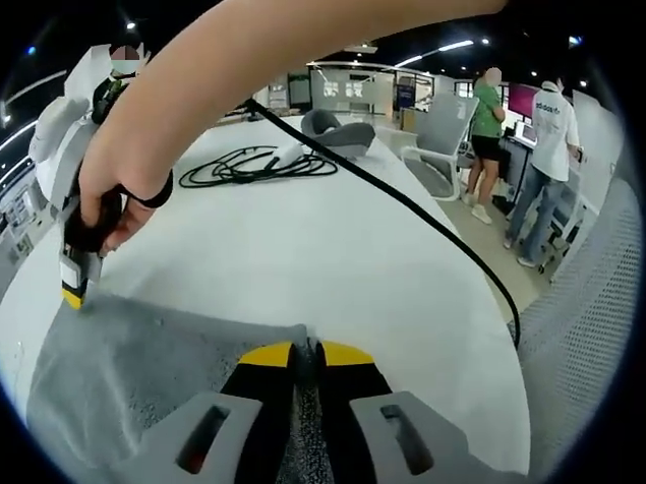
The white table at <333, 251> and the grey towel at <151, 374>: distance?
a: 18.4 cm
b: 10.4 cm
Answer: a
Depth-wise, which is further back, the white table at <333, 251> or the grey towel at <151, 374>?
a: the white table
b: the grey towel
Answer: a
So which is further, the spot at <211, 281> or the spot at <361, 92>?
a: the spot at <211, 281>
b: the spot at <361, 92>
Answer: b
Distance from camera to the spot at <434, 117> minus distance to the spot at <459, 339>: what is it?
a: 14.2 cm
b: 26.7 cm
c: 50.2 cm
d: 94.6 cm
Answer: d
